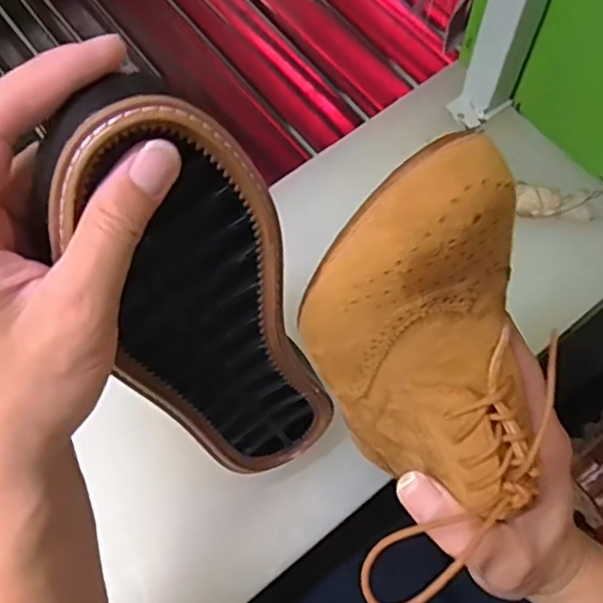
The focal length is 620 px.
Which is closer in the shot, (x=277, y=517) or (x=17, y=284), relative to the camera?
(x=17, y=284)

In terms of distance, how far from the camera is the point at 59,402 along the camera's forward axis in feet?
0.720

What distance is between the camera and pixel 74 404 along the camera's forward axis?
8.82 inches

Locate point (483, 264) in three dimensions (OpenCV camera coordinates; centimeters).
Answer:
(6.5, -1.3, 21.9)

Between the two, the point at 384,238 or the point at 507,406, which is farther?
the point at 507,406

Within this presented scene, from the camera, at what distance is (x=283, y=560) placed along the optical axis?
412 millimetres

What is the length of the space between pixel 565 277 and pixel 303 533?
47.2 centimetres

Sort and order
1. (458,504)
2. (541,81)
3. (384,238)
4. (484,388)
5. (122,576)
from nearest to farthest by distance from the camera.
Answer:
(384,238) → (484,388) → (458,504) → (122,576) → (541,81)

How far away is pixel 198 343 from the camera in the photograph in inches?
12.27

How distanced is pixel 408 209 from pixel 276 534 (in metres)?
0.296

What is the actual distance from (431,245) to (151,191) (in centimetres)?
10.5

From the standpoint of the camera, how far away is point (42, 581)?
9.43 inches

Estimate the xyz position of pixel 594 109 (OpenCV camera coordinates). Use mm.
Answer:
(224, -147, 472)

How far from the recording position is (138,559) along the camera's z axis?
1.325ft

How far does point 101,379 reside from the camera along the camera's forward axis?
23.0cm

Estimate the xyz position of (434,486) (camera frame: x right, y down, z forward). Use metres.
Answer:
(0.061, 0.085, 0.285)

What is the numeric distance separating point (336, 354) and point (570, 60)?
0.346 metres

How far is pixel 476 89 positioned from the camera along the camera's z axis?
518mm

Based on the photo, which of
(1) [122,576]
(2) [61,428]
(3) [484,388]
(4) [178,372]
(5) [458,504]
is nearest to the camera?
(2) [61,428]

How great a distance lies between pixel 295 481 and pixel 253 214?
0.225 meters

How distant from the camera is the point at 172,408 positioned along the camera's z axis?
31.8 centimetres

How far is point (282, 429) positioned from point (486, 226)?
230 mm

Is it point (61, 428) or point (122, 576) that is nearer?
point (61, 428)
